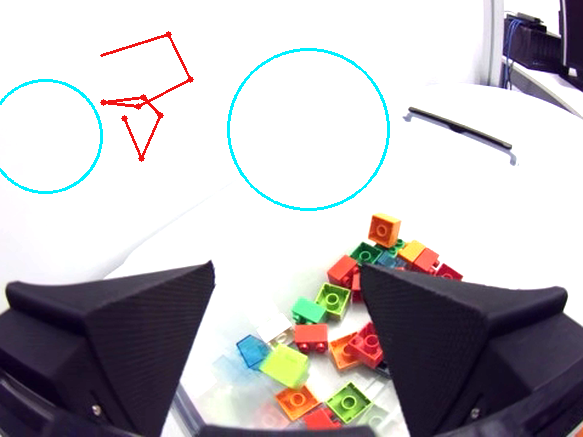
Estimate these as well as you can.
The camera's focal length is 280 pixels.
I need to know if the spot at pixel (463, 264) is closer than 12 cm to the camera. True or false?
false
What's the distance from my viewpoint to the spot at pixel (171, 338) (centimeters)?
7.0 cm
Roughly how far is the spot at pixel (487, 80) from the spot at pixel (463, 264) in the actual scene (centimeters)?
74.8 cm
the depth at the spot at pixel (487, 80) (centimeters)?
64.7 cm
